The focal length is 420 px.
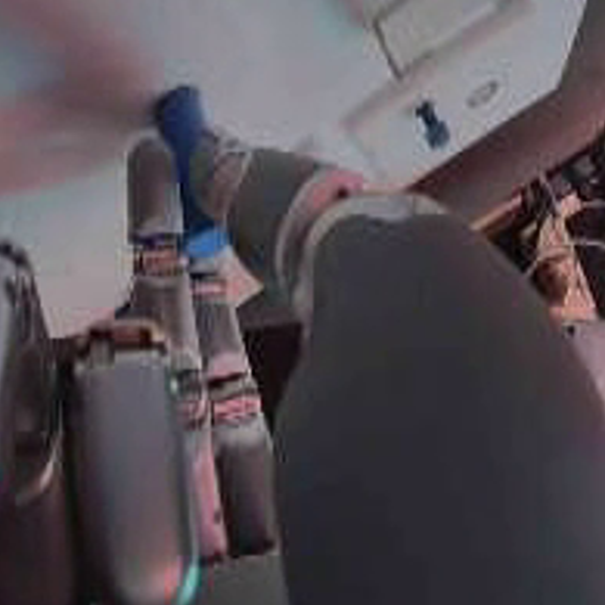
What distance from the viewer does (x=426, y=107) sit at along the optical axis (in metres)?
0.213

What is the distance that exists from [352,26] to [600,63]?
0.305m

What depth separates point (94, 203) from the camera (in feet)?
0.546

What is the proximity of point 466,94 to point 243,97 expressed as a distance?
0.482 feet

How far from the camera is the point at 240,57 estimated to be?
5.45 inches

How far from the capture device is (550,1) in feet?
0.596

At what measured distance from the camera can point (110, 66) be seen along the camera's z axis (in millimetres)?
114

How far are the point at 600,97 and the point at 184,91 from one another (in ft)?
1.619

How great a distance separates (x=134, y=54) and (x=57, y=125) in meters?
0.034

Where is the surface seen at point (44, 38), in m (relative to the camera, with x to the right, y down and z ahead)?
(-0.071, -0.058, 0.093)

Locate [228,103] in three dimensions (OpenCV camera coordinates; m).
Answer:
(-0.030, -0.063, 0.157)

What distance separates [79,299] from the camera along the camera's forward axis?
233 millimetres

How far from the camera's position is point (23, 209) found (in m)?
0.144

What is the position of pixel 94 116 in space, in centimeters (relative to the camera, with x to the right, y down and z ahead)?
(-7.1, -5.1, 12.7)

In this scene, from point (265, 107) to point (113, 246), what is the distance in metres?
0.100

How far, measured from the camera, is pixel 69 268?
0.199 m

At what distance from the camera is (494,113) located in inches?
11.08

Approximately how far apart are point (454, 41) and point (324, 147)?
8.1cm
